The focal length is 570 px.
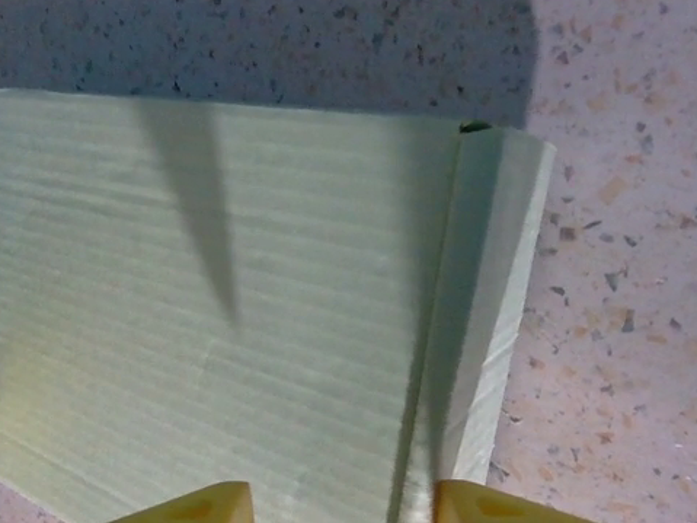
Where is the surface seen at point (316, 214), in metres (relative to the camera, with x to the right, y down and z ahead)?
(-0.005, -0.007, 0.093)

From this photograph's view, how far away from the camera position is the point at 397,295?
88 millimetres

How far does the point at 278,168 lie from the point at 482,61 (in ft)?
0.18

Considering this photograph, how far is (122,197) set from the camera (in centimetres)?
11.4

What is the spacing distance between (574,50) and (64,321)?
4.81 inches

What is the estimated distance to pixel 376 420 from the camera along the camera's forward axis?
91mm

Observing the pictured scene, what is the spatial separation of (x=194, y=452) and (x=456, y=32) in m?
0.10

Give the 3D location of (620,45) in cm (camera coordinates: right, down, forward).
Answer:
(5.1, -4.0, 11.0)

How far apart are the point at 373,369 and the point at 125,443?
0.07m

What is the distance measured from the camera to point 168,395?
113 mm

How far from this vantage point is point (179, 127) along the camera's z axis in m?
0.10

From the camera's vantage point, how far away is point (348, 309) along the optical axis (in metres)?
0.09

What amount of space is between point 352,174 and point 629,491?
8.8 cm

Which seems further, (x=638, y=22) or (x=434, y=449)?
(x=638, y=22)

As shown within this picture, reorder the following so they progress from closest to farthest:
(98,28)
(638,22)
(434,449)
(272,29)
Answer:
(434,449)
(638,22)
(272,29)
(98,28)

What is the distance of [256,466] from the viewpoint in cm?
10.4

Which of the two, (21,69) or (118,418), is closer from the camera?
(118,418)

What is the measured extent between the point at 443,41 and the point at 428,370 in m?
0.07

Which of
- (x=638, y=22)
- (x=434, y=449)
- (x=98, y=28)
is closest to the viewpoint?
(x=434, y=449)

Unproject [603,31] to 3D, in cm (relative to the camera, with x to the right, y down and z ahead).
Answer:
(4.8, -4.3, 11.1)

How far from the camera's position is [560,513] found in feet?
0.25

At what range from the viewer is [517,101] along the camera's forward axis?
0.12 m

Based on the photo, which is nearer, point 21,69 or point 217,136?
point 217,136
